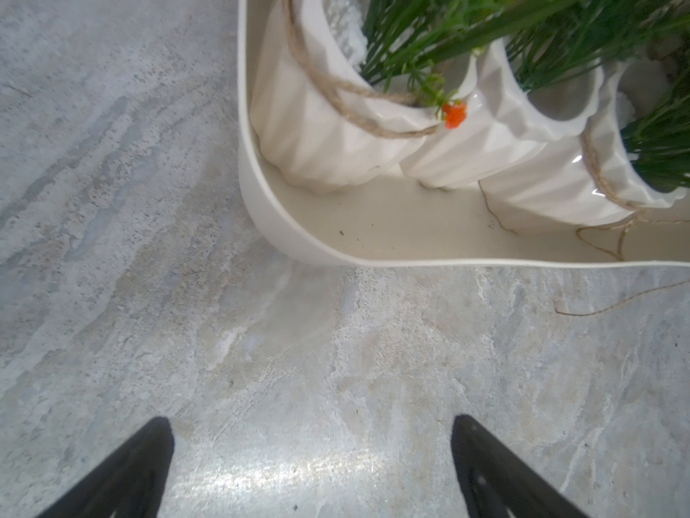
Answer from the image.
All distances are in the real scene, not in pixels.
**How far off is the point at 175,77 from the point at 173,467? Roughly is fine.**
Just about 19cm.

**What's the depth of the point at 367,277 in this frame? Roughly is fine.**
The depth is 19cm.

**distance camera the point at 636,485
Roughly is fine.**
Approximately 31cm.

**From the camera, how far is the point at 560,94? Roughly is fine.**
Close to 17cm.

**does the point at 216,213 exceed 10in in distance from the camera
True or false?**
false

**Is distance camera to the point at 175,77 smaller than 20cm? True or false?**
true

